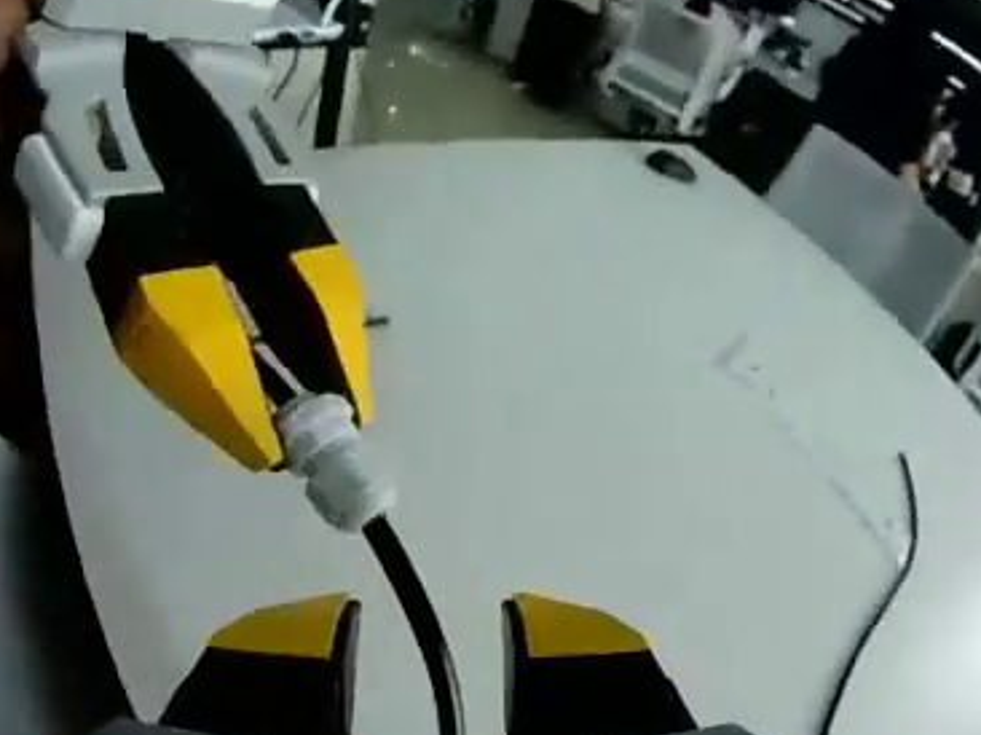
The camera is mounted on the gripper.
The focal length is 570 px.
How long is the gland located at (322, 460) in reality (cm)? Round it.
3 centimetres
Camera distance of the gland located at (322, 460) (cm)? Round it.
12 centimetres
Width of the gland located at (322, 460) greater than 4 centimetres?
no
